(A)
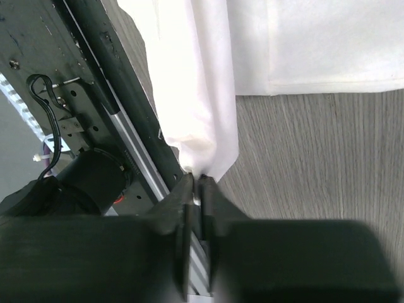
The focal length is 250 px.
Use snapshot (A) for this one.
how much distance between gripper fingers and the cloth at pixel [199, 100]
0.048 m
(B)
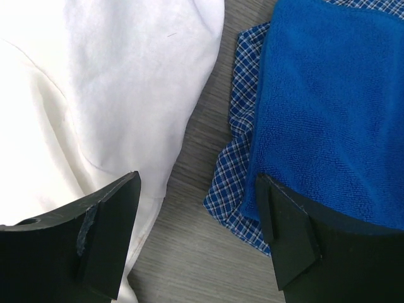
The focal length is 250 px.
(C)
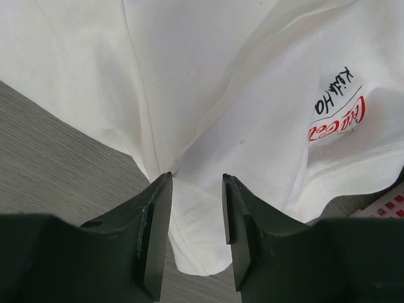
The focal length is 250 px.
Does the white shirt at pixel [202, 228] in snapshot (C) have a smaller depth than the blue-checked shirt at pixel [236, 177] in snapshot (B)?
No
